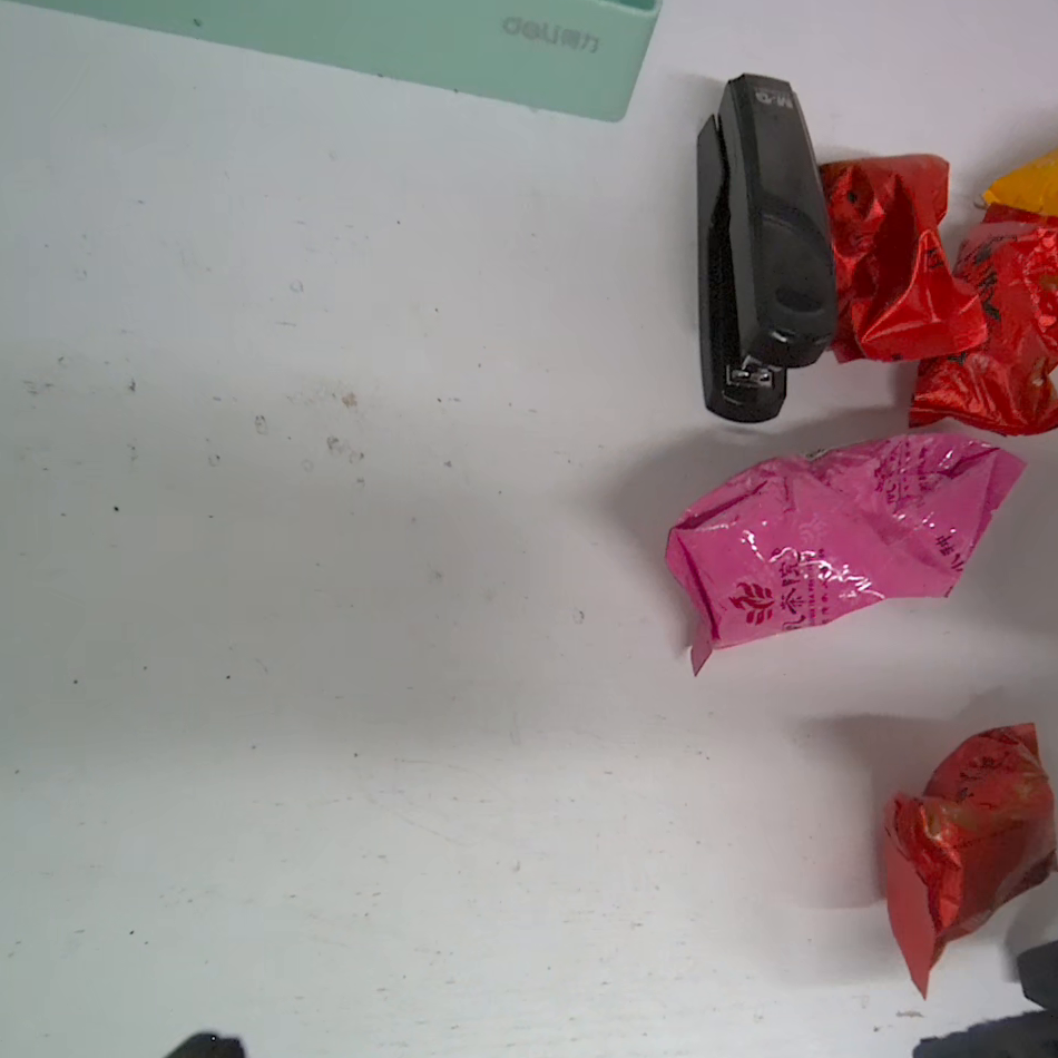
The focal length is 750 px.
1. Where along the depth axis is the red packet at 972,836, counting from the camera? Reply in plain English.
From where the picture was taken, the red packet at 972,836 is about 0.226 m away.
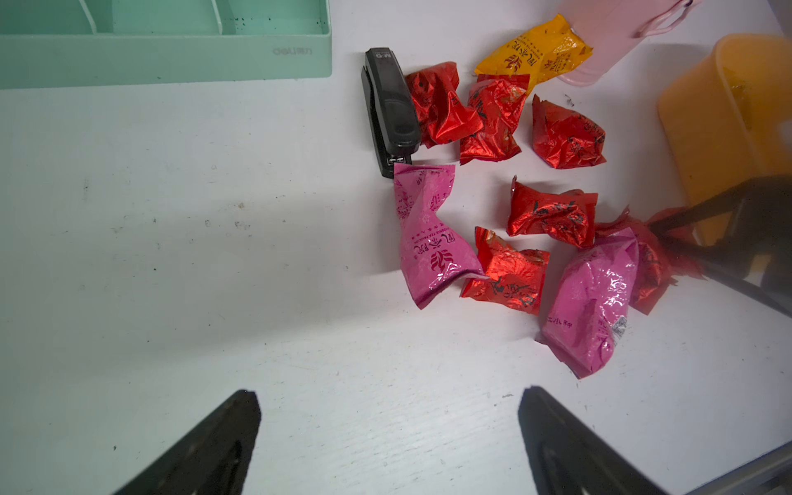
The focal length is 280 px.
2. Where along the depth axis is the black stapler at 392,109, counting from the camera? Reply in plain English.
From where the picture was taken, the black stapler at 392,109 is about 0.225 m away.
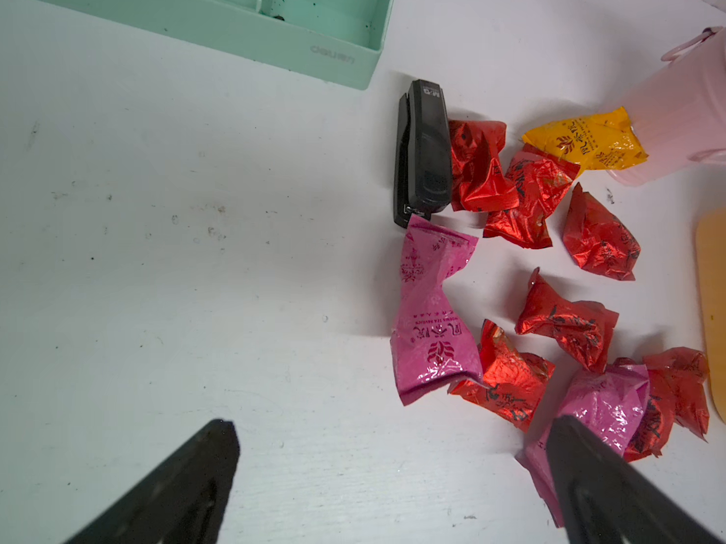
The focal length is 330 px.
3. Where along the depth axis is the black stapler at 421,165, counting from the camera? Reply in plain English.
From where the picture was taken, the black stapler at 421,165 is about 0.229 m away.
